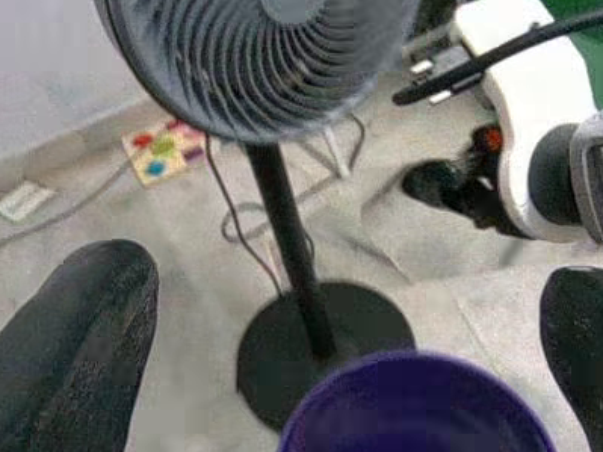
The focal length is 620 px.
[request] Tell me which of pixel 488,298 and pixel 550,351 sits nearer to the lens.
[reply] pixel 550,351
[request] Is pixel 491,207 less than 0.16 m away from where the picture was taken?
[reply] nope
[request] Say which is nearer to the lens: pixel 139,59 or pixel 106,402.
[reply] pixel 106,402
